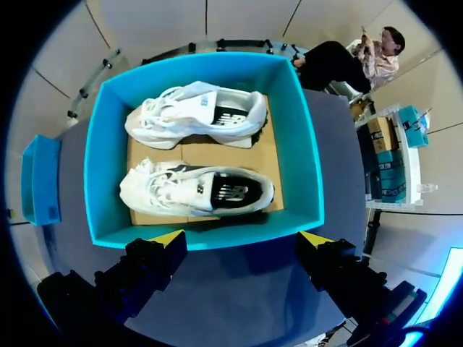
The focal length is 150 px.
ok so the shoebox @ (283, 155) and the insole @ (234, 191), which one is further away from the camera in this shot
It's the shoebox.
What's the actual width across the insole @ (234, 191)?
Approximately 4.6 cm.
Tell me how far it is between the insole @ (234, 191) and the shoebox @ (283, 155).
I'd say 14.7 cm.
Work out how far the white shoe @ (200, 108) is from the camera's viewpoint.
I'd estimate 21.3 cm.
